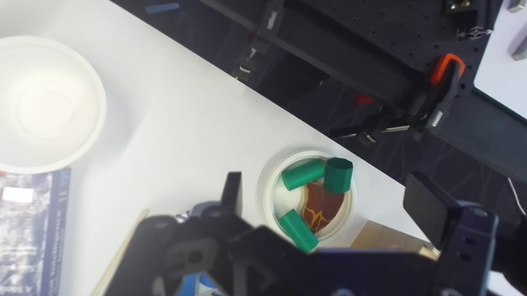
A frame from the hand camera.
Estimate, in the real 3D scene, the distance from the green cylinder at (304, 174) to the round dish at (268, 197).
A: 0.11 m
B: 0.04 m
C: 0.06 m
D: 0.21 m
C: 0.06 m
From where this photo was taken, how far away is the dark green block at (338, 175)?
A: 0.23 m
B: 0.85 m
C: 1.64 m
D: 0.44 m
D: 0.44 m
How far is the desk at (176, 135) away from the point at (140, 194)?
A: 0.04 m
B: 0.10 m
B: 0.10 m
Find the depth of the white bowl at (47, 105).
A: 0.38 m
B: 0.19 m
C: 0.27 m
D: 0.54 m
A: 0.38 m
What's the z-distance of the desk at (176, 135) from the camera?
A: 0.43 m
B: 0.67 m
A: 0.43 m
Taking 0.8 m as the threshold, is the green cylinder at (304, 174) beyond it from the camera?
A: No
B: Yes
A: No
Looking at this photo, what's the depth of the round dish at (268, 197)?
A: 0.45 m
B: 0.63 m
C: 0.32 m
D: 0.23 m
A: 0.45 m
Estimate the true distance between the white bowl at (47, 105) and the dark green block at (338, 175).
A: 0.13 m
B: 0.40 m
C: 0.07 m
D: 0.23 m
B: 0.40 m
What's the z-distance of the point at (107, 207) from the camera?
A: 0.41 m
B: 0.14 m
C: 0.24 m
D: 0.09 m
A: 0.41 m
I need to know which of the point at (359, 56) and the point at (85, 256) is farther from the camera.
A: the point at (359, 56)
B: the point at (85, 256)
B: the point at (85, 256)
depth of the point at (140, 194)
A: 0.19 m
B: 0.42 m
B: 0.42 m
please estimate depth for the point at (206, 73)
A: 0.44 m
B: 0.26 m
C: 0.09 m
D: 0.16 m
A: 0.44 m
